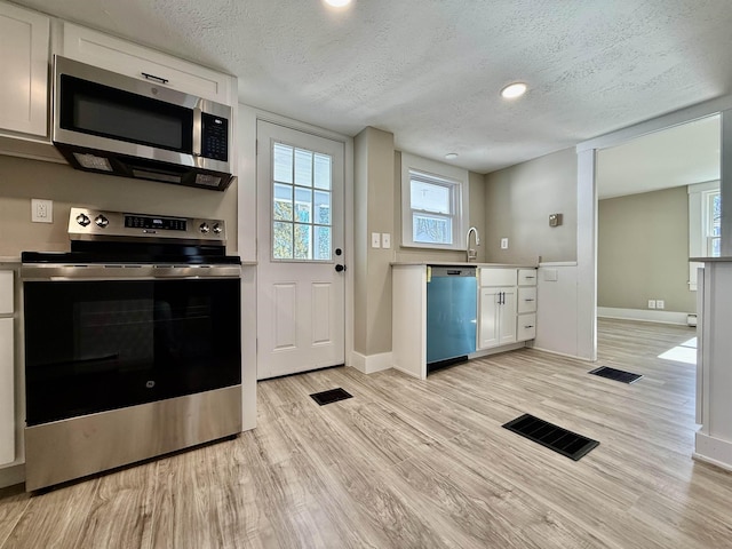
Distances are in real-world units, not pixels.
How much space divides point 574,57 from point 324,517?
2628 millimetres

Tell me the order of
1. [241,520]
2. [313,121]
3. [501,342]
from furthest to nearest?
1. [501,342]
2. [313,121]
3. [241,520]

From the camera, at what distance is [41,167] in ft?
5.05

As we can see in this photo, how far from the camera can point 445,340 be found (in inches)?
104

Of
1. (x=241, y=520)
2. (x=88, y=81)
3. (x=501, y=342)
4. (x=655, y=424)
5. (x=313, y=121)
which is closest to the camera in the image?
(x=241, y=520)

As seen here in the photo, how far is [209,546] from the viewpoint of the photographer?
0.96m

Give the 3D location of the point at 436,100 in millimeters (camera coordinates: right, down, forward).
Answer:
(520, -1291, 2242)

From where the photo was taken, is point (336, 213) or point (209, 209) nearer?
point (209, 209)

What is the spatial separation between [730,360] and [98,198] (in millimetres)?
3201

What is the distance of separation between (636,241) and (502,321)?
4172mm

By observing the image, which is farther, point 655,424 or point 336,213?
point 336,213

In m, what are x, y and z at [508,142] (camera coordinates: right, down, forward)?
(1.40, -1.30, 2.99)

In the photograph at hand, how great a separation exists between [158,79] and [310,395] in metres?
2.12

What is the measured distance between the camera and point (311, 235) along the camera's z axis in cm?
266

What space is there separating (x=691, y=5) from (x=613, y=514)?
2240mm

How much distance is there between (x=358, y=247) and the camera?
9.07 ft

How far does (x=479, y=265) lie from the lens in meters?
2.82

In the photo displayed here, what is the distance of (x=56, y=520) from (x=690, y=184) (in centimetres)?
748

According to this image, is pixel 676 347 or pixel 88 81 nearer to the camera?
pixel 88 81

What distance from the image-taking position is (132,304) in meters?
1.37

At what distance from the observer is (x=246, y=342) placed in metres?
1.66

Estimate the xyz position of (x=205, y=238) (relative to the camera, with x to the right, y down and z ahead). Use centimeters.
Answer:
(-100, -22, 188)

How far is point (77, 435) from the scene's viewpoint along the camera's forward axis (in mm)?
1247
